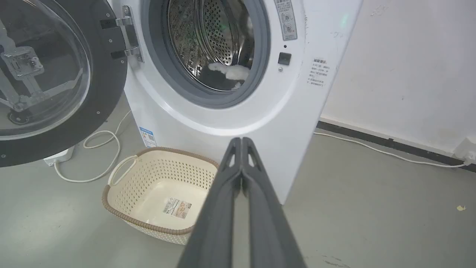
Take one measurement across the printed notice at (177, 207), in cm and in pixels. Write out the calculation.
Real size ~ 8.2 cm
Edge pixels: (165, 204), (188, 211)
Size in the image = sqrt((188 - 165)**2 + (211 - 204)**2) = 24 px
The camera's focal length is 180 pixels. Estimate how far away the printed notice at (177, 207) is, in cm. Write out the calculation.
Distance = focal length * real size / size in the image = 180 * 8.2 / 24 = 61.5 cm
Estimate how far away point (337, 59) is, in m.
0.302
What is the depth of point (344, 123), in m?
0.904
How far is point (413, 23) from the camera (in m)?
0.604
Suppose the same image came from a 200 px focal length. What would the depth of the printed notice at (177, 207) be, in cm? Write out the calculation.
Distance = focal length * real size / size in the image = 200 * 8.2 / 24 = 68.3 cm
